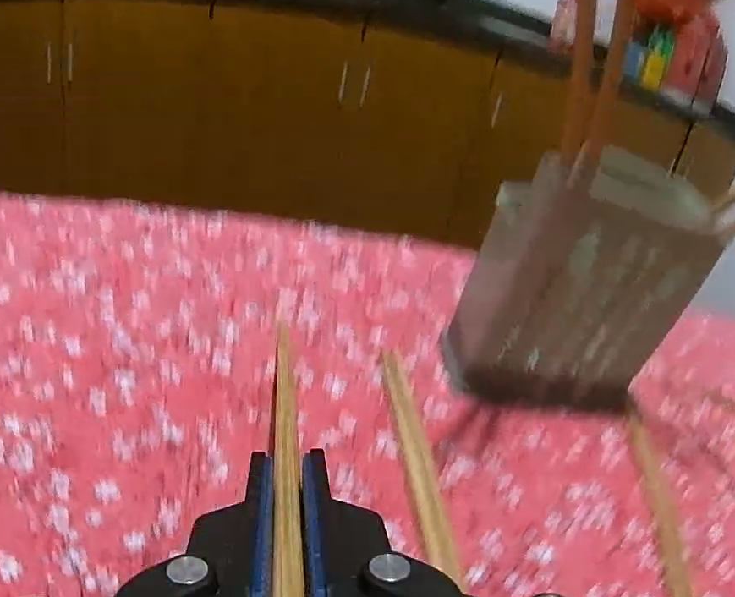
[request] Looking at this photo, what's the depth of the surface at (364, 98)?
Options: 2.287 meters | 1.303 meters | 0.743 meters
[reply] 1.303 meters
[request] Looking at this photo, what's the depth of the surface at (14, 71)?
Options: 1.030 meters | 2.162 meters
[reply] 1.030 meters
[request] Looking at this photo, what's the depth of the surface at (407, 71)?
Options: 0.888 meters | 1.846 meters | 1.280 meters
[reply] 1.280 meters
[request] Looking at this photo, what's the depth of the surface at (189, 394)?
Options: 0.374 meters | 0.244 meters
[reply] 0.244 meters
